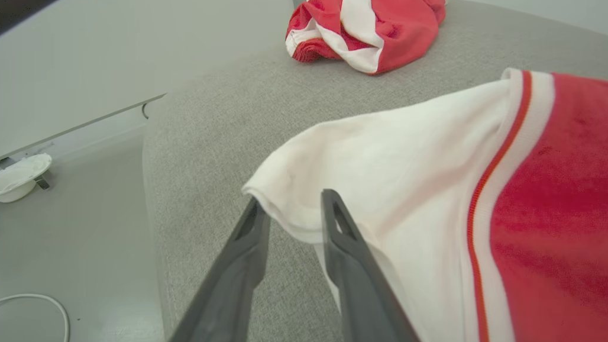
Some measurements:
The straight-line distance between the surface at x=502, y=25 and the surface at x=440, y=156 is 0.252m.
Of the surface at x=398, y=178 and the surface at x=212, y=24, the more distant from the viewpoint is the surface at x=212, y=24.
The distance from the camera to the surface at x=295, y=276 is 0.148m.
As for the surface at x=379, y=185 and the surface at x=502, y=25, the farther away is the surface at x=502, y=25.
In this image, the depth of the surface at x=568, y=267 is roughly 0.111m.
